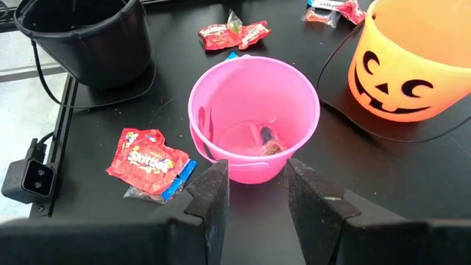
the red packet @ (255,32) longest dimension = 2.5 inches.
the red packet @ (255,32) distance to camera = 18.8 inches.
